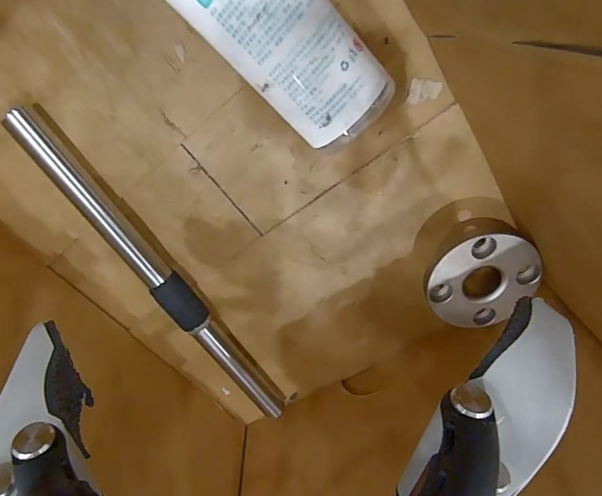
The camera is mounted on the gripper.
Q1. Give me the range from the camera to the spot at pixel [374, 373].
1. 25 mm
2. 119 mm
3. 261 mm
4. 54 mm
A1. 3.

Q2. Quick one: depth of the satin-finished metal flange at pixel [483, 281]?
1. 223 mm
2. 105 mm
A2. 1.

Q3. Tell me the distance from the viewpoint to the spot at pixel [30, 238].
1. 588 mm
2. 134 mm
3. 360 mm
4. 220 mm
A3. 4.

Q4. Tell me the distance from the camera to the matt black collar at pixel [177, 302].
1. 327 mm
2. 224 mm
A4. 2.

